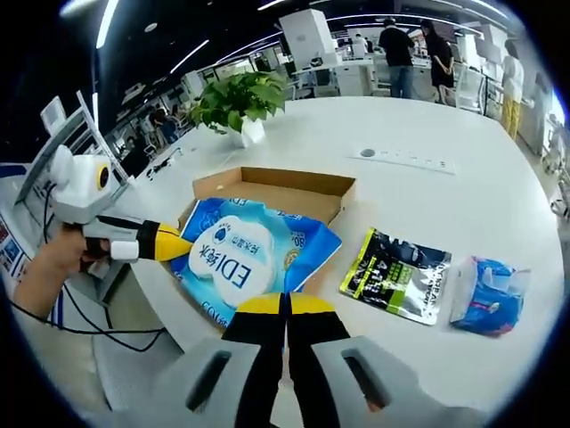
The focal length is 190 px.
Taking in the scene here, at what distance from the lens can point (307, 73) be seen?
363.4 centimetres

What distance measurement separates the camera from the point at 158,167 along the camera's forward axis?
3.350ft

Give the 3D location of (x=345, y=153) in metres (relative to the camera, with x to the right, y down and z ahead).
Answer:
(0.164, -0.155, 0.478)

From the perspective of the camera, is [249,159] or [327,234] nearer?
[327,234]

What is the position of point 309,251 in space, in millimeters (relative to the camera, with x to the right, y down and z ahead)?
(17, 28, 124)

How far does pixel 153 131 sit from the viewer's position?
4329 mm

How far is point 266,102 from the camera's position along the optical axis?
581 mm

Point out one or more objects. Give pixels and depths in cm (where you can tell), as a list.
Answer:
- blue pouch [491, 294]
- box [276, 176]: 42.7 cm
- big white round table [427, 205]: 28.7 cm

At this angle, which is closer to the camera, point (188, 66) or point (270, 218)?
point (270, 218)

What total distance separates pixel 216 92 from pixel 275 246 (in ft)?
1.885

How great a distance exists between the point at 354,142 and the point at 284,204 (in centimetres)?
31.0

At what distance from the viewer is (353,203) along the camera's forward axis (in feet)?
1.160

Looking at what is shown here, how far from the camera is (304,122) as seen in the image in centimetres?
71.6

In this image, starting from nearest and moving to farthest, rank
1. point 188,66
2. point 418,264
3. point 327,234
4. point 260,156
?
point 327,234 → point 418,264 → point 260,156 → point 188,66

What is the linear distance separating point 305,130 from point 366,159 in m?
0.305

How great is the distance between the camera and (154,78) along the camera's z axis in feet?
12.305

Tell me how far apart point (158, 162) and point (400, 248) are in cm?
153.4

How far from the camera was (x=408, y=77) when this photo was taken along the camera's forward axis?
63.88 inches
